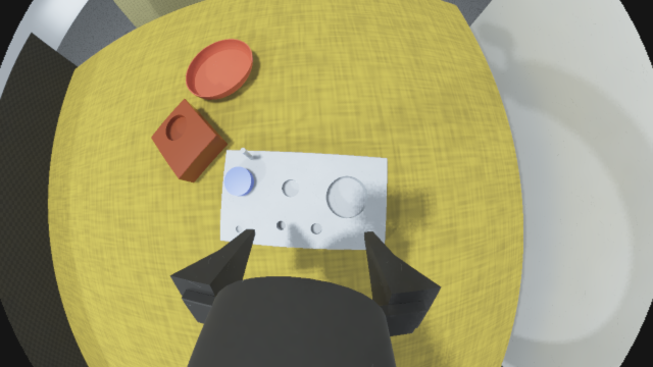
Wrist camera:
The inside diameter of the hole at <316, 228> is 1.1 cm.
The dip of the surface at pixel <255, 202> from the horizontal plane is 0 deg.
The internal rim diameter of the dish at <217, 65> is 8.8 cm.
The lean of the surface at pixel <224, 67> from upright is 90 deg.
